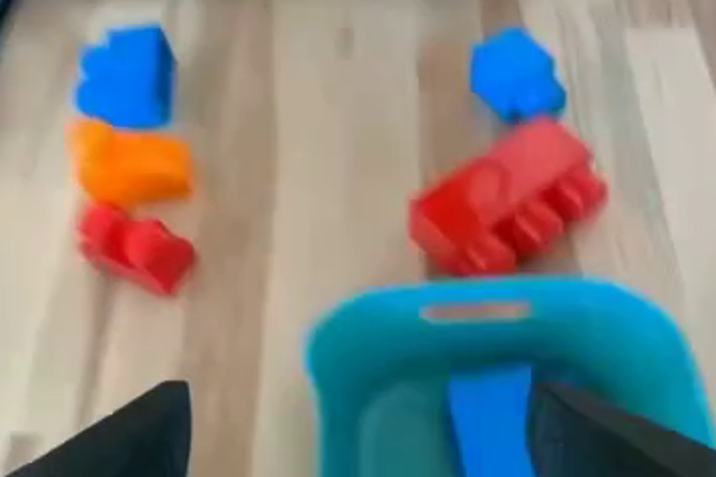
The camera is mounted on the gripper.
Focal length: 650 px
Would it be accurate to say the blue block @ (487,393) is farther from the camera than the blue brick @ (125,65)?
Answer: No.
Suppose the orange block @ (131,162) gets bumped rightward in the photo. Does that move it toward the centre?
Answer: Yes.
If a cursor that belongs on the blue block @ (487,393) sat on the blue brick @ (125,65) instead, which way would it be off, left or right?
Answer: Left.
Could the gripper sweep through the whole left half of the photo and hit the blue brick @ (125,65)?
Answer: Yes.
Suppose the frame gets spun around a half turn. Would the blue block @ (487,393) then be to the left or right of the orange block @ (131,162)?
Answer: Left.
